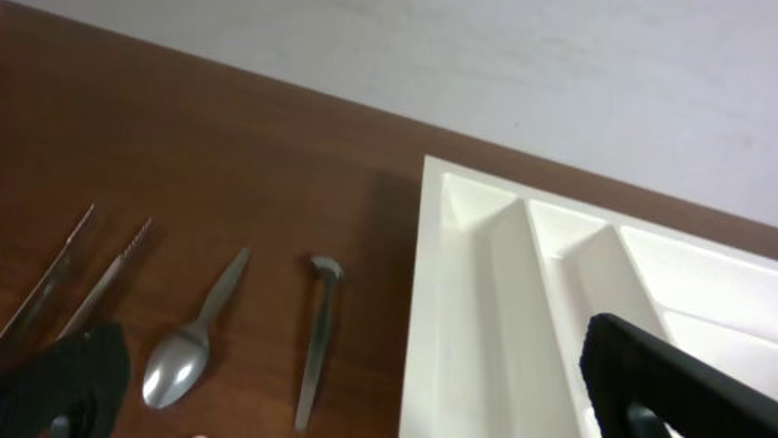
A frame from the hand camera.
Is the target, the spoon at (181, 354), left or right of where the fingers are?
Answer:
left
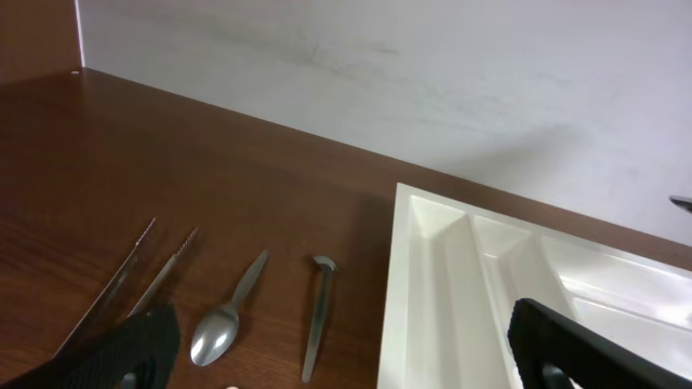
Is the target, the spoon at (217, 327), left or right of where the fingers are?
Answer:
left
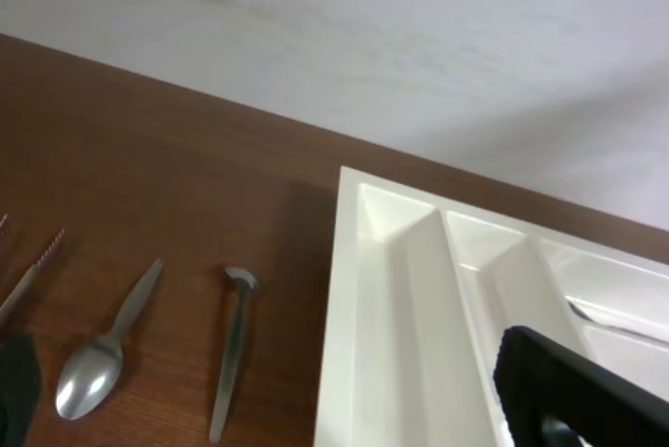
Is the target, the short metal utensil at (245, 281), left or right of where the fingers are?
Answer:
left
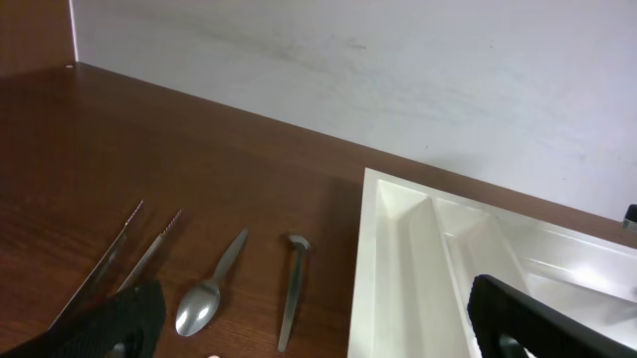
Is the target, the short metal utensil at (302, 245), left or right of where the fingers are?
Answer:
left
